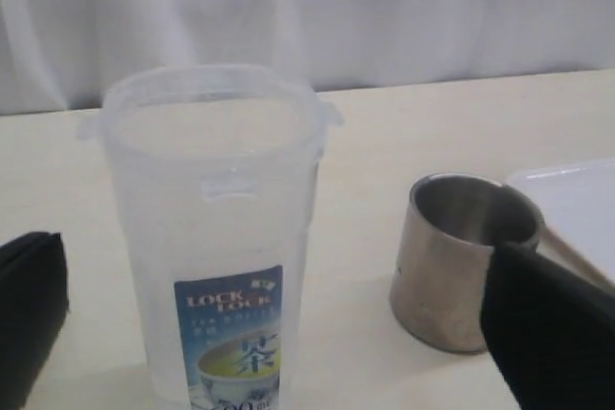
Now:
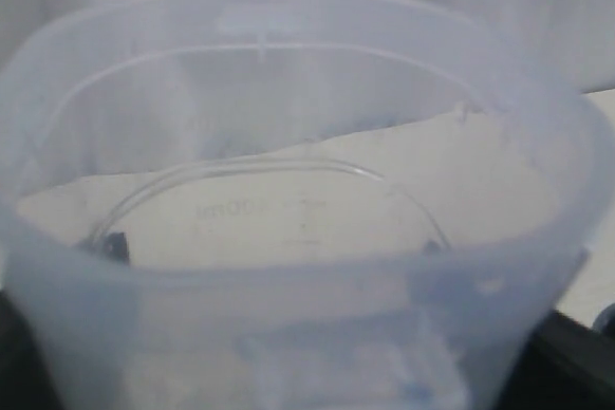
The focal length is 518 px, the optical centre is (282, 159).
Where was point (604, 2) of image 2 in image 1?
[536, 0]
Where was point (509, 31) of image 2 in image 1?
[455, 17]
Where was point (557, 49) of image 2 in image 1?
[495, 36]
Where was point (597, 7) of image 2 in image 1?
[530, 4]
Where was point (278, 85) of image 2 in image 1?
[264, 44]
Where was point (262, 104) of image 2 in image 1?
[250, 59]
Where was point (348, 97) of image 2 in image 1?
[320, 60]
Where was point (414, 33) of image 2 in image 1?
[376, 12]
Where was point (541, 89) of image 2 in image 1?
[479, 68]
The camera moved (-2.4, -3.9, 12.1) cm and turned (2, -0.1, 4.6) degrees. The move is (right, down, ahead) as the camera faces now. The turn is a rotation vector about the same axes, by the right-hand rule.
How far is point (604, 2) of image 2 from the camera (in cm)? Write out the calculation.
Same point in image 1: (536, 0)
Lens distortion: small
Without the rotation = (536, 0) rotated by (-2, 0.1, -4.6) degrees = (522, 0)
Disparity in x = 522 - 604 = -82 px
Pixels from centre = 522 - 282 = 240 px
Depth = (focal length * move right - pixels from centre * move ahead) / disparity = (518 * (-2.4) - 240 * 12.1) / (-82) = (-1243.2 - 2904) / (-82) = -4147.2 / (-82) = 50.6 cm
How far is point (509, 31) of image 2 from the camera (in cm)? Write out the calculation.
Same point in image 1: (455, 17)
Lens distortion: small
Without the rotation = (455, 17) rotated by (-2, 0.1, -4.6) degrees = (443, 23)
Disparity in x = 443 - 509 = -66 px
Pixels from centre = 443 - 282 = 161 px
Depth = (focal length * move right - pixels from centre * move ahead) / disparity = (518 * (-2.4) - 161 * 12.1) / (-66) = (-1243.2 - 1948.1) / (-66) = -3191.3 / (-66) = 48.4 cm
